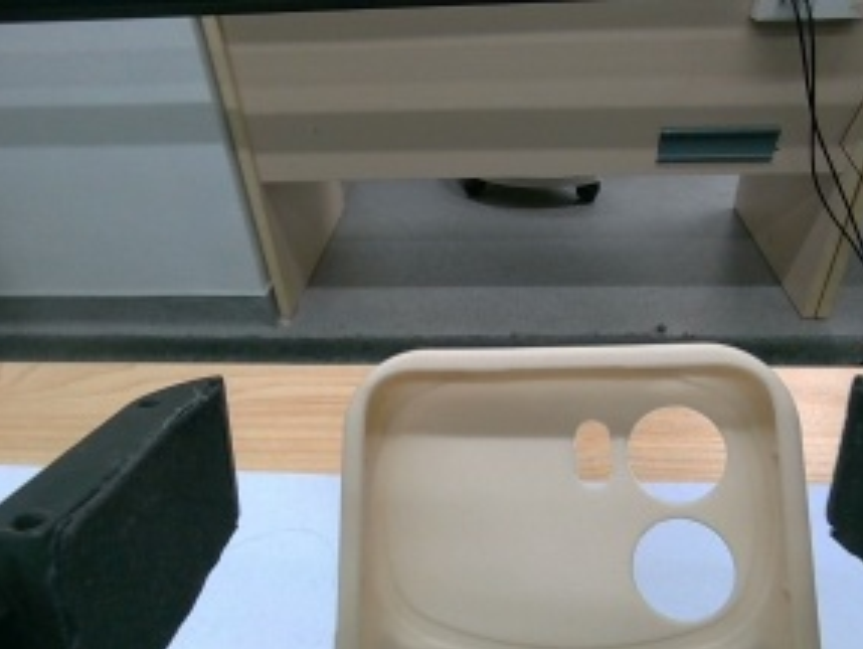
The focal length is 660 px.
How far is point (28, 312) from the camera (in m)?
1.507
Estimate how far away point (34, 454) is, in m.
0.303
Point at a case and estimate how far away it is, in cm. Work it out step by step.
Location: (502, 629)
Edge pixels: (342, 534), (807, 534)
Span in pixels = 807 - 342 = 465 px
True span ≈ 8.4 cm
Depth = focal length · true span / span in pixels = 660 · 8.4 / 465 = 11.9 cm
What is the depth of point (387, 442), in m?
0.128
